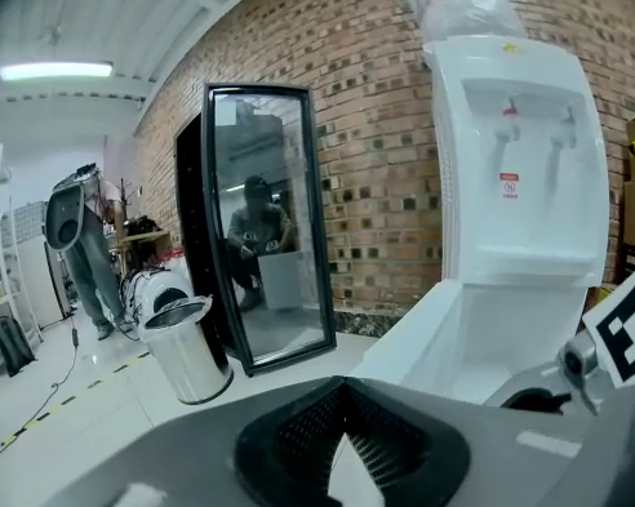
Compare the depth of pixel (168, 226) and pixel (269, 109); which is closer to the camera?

Pixel (269, 109) is nearer the lens.

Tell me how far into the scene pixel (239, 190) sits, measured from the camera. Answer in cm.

About 61.3 cm.

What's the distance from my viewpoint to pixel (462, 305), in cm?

Its depth is about 29.4 cm.

